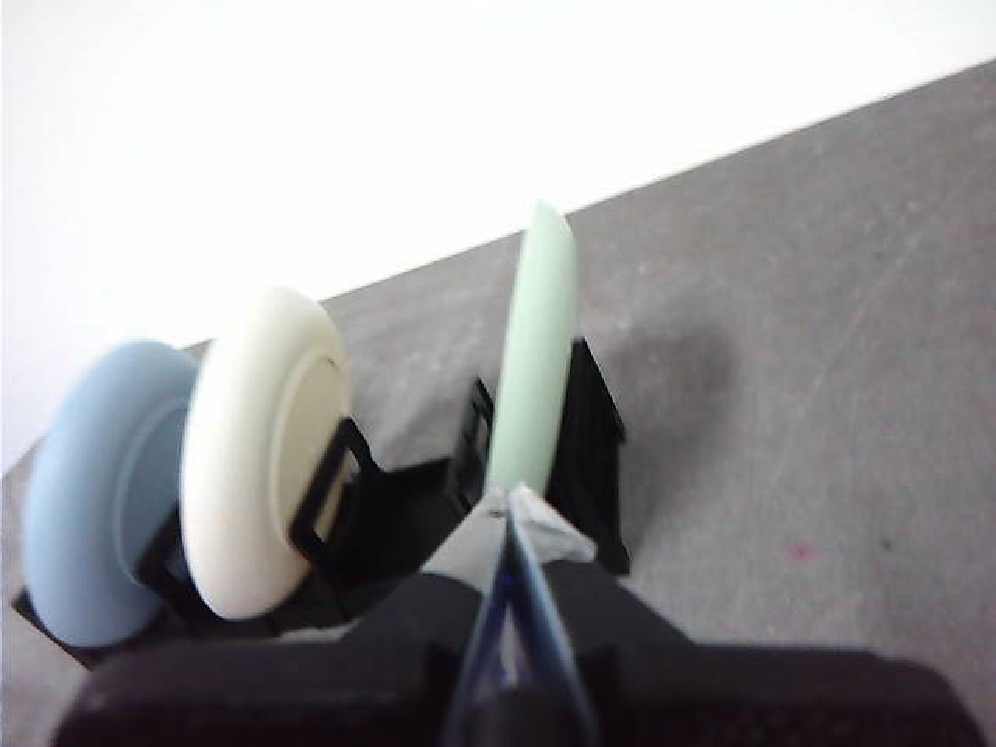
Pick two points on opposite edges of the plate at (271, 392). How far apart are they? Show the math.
Real size ≈ 18.1 cm
Edges: (216, 612), (299, 294)
Size in the image = √((299 − 216)² + (612 − 294)²) = 329 px
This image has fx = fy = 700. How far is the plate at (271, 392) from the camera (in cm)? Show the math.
Distance from the camera = focal length × real size ÷ size in the image = 700 × 18.1 ÷ 329 = 38.5 cm
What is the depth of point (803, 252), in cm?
54.4
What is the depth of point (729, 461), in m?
0.406
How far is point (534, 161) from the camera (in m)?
0.783
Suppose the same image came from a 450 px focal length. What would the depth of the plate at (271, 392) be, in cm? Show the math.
Distance from the camera = focal length × real size ÷ size in the image = 450 × 18.1 ÷ 329 = 24.8 cm
